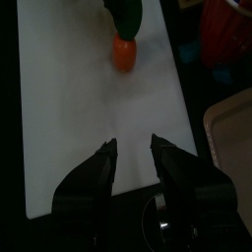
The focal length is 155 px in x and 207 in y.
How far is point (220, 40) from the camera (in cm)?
20.2
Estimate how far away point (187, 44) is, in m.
0.270
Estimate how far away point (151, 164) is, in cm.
24.3
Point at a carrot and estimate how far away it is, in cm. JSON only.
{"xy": [122, 51], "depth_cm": 23.2}
